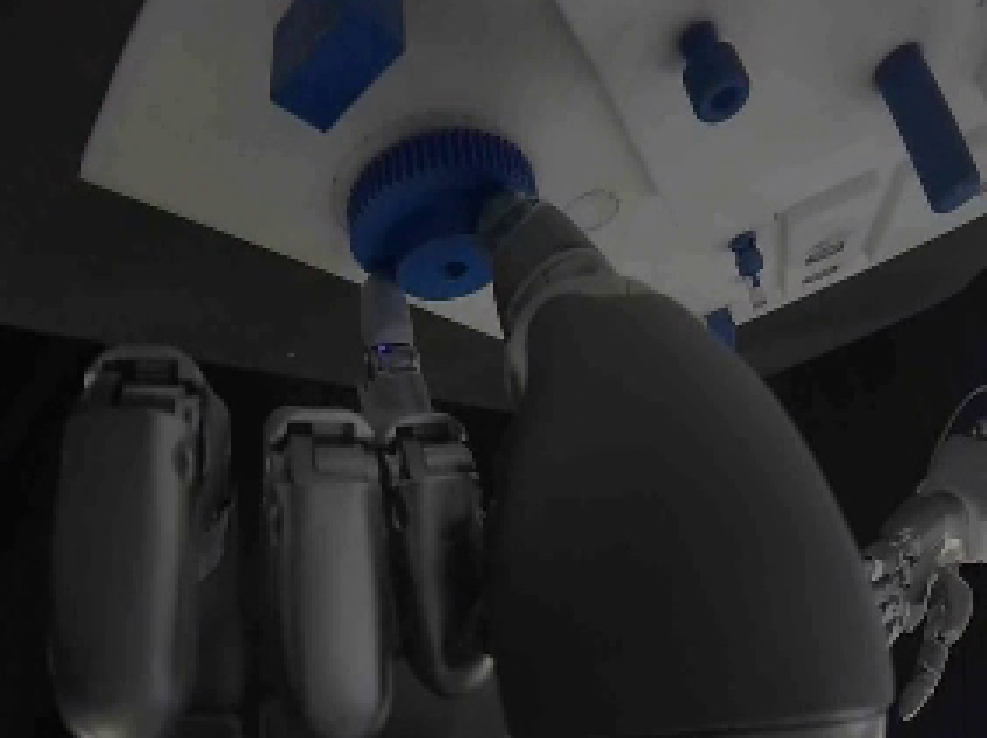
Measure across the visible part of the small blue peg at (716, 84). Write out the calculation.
True span ≈ 1.7 cm
Opposite edges: (693, 26), (730, 117)
Span in the image = sqrt((730 - 693)^2 + (117 - 26)^2) = 98 px
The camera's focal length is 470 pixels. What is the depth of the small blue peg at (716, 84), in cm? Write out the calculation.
Distance = focal length * true span / span in the image = 470 * 1.7 / 98 = 8.2 cm
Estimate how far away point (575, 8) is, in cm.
8.0
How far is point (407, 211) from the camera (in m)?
0.124
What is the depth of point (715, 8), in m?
0.082
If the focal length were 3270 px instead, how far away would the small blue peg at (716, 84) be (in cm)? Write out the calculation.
Distance = focal length * true span / span in the image = 3270 * 1.7 / 98 = 56.7 cm
